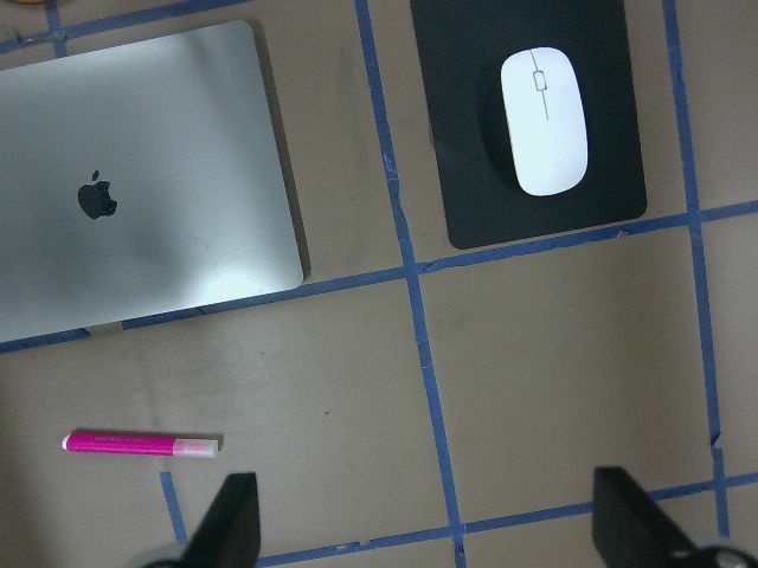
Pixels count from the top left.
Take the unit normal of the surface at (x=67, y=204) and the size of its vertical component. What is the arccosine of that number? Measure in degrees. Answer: 2 deg
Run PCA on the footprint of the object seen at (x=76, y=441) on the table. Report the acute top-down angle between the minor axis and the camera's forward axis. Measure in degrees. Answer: 2 deg
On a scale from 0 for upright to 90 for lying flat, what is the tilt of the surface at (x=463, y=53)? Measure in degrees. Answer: 89 deg
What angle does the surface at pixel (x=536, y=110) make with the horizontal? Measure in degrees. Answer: 5 deg
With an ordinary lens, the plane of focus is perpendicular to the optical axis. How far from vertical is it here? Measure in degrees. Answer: 81 deg
